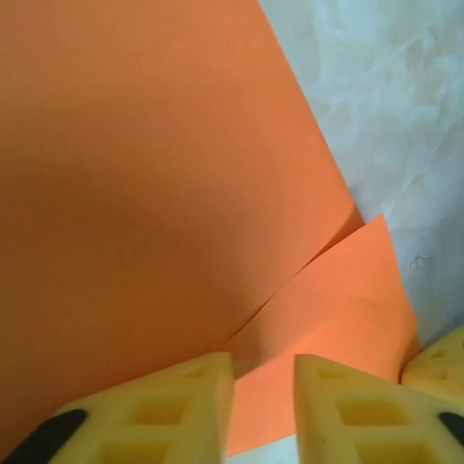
### Where's the paper seen at 342,310 relative to the claw, left or right?
Right

### how far till the fingertips are even with the paper seen at 342,310
In mm, please. Roughly is fine.
23 mm

